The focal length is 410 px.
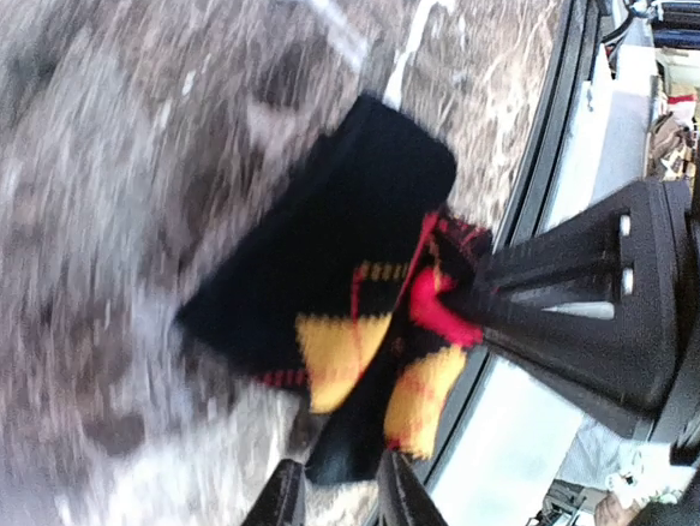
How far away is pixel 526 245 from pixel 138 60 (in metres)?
0.12

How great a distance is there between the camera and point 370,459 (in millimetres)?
134

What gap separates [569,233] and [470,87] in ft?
0.23

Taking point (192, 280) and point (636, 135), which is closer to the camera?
point (192, 280)

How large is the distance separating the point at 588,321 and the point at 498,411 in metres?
0.17

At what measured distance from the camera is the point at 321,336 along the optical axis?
0.379 feet

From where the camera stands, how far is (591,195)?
0.28m

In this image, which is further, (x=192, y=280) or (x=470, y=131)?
(x=470, y=131)

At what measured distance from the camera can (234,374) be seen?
105 mm

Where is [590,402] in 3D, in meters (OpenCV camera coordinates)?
(0.064, 0.037, 0.092)

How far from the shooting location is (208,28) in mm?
78

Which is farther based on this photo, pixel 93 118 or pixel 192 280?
pixel 192 280

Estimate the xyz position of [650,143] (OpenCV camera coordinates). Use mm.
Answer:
(435, -169, 470)

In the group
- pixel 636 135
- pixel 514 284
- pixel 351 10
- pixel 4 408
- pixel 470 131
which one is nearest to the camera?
pixel 4 408

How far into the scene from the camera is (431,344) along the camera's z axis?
0.12m

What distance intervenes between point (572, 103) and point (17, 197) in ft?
0.94

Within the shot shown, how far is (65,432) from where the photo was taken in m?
0.07

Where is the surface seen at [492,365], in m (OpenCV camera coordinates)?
(0.081, 0.058, 0.219)

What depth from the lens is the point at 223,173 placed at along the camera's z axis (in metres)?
0.09

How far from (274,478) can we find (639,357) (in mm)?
83

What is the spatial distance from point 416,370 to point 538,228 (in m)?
0.15

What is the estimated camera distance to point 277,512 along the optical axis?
0.06m

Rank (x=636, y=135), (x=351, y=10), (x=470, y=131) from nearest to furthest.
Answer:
(x=351, y=10), (x=470, y=131), (x=636, y=135)
